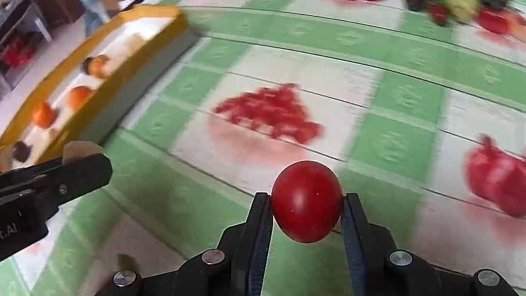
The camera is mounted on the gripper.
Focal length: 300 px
I'm about to grab the red fruit at (306, 195). How wide is it? A rough figure will do.
3 cm
